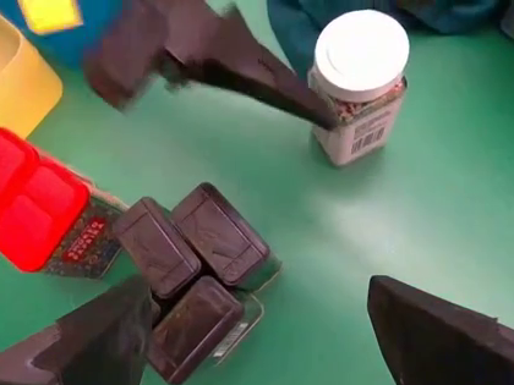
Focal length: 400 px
Alignment to the jar at (359,86), two components please: lateral and vertical. (Unit: inches) No need to be exact. Count right and down as positive.

(2, -2)

The jar at (359,86): still ahead of the fingertips after they advance 2 inches in the direction they face? Yes or no?

yes

